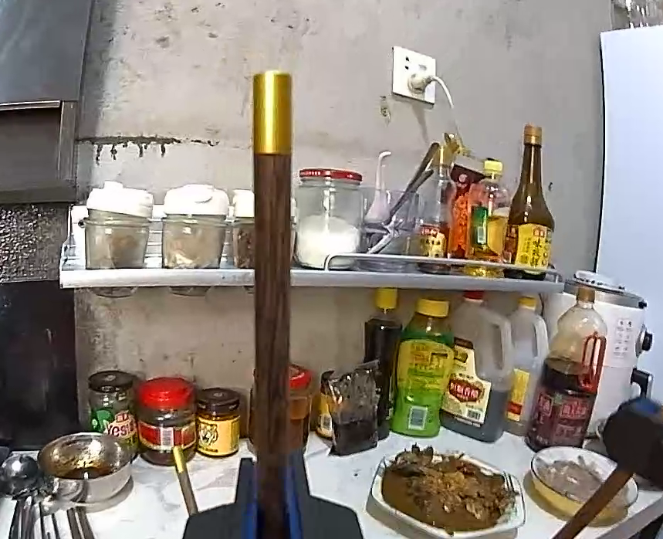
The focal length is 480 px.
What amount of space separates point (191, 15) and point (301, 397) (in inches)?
22.96

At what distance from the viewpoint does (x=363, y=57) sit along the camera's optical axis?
0.72 meters

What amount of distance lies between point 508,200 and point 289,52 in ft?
1.36

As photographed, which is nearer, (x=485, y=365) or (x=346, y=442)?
(x=346, y=442)

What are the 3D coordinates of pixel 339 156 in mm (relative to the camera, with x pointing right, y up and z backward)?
(16, 177, -731)

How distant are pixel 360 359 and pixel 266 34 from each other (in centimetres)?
54.5

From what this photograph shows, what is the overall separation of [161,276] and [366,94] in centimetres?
44.5

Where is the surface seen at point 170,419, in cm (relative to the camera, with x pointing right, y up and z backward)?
(-21.6, -20.0, -59.2)

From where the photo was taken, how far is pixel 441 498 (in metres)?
0.54

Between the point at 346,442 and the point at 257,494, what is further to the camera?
the point at 346,442

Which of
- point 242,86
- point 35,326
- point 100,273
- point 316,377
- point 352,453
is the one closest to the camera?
point 100,273

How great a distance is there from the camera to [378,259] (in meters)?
0.64

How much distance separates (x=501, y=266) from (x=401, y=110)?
30.0cm

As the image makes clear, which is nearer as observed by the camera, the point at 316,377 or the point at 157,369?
the point at 157,369

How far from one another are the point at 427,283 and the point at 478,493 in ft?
0.97

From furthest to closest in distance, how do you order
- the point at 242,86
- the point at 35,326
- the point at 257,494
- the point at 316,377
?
the point at 316,377, the point at 242,86, the point at 35,326, the point at 257,494

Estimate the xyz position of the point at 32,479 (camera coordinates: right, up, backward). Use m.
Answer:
(-0.373, -0.252, -0.465)

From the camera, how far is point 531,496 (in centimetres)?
60.7

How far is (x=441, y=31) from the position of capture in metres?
0.78

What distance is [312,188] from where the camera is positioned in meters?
0.63

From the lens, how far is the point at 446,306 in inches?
30.53

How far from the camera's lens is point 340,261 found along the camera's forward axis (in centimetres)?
61.8

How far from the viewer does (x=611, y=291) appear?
78.5 cm
